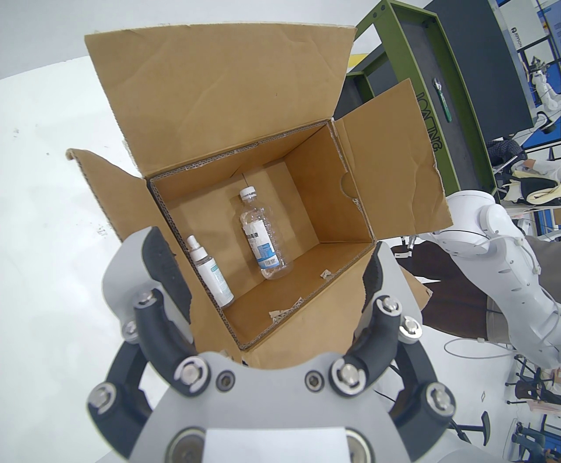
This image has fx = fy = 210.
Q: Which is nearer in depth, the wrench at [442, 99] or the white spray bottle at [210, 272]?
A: the white spray bottle
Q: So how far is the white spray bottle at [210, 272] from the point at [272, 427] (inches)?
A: 12.9 in
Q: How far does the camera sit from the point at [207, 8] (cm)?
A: 106.5 cm
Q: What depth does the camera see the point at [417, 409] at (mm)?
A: 60 mm
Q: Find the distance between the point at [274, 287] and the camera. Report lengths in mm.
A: 383 mm
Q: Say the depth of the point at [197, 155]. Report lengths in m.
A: 0.244 m
